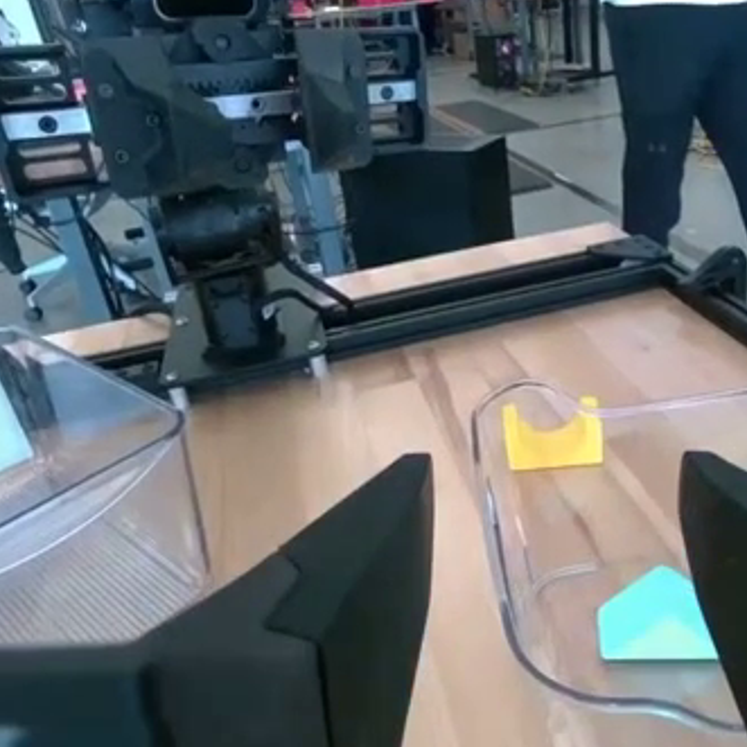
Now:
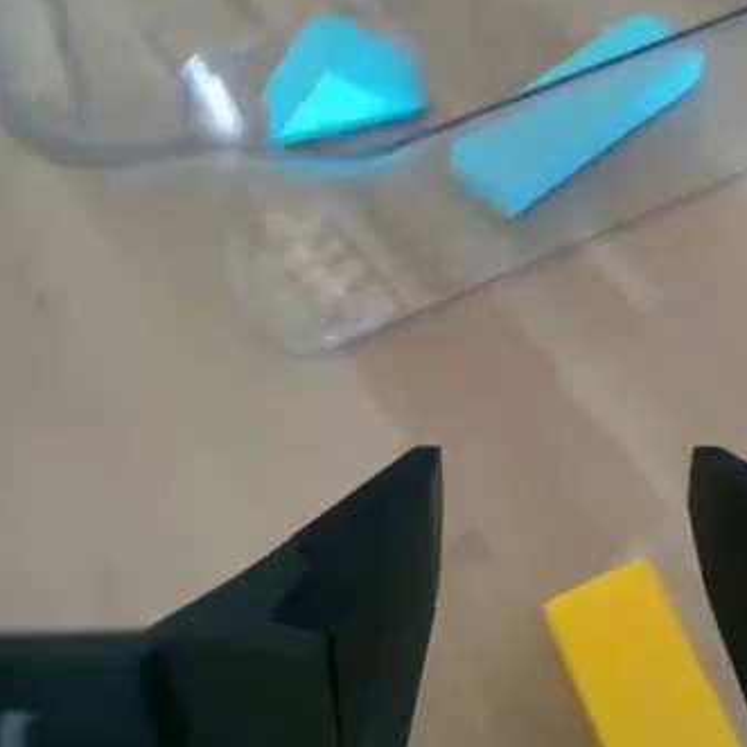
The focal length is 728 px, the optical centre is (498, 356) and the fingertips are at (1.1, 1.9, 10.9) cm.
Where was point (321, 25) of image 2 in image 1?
[661, 575]
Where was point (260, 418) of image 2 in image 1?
out of view
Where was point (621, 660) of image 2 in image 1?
out of view
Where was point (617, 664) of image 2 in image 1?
out of view
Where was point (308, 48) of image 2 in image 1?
[648, 590]
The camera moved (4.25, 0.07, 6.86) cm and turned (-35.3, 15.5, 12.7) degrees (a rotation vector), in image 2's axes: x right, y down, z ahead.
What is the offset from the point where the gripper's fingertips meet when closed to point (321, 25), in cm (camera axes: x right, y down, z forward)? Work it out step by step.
In image 1: (661, 575)
Lens distortion: small
Without the rotation = (661, 575) rotated by (35.3, -15.5, -12.7) degrees = (450, 94)
Shift in x = 450 − 321 = 129 px
Pixels from centre = 450 − 498 = -48 px
Depth = (focal length × move right − pixels from centre × move ahead) ÷ shift = (728 × 4.25 − (-48) × 6.86) ÷ 129 = (3094 − (-329.28)) ÷ 129 = 3423.28 ÷ 129 = 26.5 cm
Right of the camera = (x − centre x) × depth ÷ focal length = (321 − 498) × 26.5 ÷ 728 = -6.4 cm
Down from the camera = (y − centre y) × depth ÷ focal length = (25 − 356) × 26.5 ÷ 728 = -12.0 cm
Offset = (right, down, depth) − fingertips = (-6.4, -12.0, 26.5) − (1.1, 1.9, 10.9) = (-7.5, -13.9, 15.6) cm
Between the fingers? no
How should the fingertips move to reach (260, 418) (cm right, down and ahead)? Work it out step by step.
In image 1: out of view, so can't triangulate
Estimated depth ≈ 22.1 cm
Right of the camera = (x − centre x) × depth ÷ focal length = (260 − 498) × 22.1 ÷ 728 = -7.2 cm
Down from the camera = (y − centre y) × depth ÷ focal length = (418 − 356) × 22.1 ÷ 728 = 1.9 cm
Offset = (right, down, depth) − fingertips = (-7.2, 1.9, 22.1) − (1.1, 1.9, 10.9) = (-8.3, 0.0, 11.2) cm
Between the fingers? no
